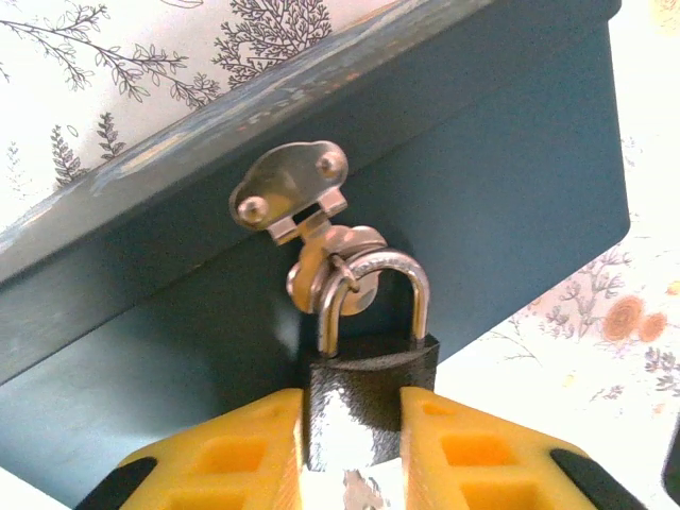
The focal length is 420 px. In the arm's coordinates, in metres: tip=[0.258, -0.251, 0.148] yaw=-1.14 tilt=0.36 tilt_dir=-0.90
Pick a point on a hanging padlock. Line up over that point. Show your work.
Hanging padlock: pixel (367, 372)
Going straight down, the gripper lands at: (351, 407)
Error right in the picture ~ 0.002 m
Error up in the picture ~ 0.012 m
Picture right, in the arm's axes = (cos(yaw), sin(yaw)) = (cos(-1.14), sin(-1.14)) = (0.418, -0.909)
Picture up, in the arm's axes = (-sin(yaw), cos(yaw)) = (0.909, 0.418)
Move = error right * picture right + error up * picture up = 0.002 * (0.418, -0.909) + 0.012 * (0.909, 0.418) = (0.012, 0.003) m
Target = tip + move = (0.258, -0.251) + (0.012, 0.003) = (0.270, -0.248) m
Distance to move = sqrt(0.012**2 + 0.003**2) = 0.012 m
Lined up before moving (within 0.02 m)? 0.012 < 0.02, so yes
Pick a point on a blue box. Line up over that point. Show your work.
Blue box: pixel (510, 159)
Going straight down, the gripper lands at: (351, 407)
Error right in the picture ~ 0.046 m
Error up in the picture ~ 0.052 m
Picture right, in the arm's axes = (cos(yaw), sin(yaw)) = (cos(-1.14), sin(-1.14)) = (0.418, -0.909)
Picture up, in the arm's axes = (-sin(yaw), cos(yaw)) = (0.909, 0.418)
Move = error right * picture right + error up * picture up = 0.046 * (0.418, -0.909) + 0.052 * (0.909, 0.418) = (0.066, -0.020) m
Target = tip + move = (0.258, -0.251) + (0.066, -0.020) = (0.324, -0.271) m
Distance to move = sqrt(0.066**2 + (-0.020)**2) = 0.069 m
Lined up before moving (within 0.02 m)? 0.069 >= 0.02, so no
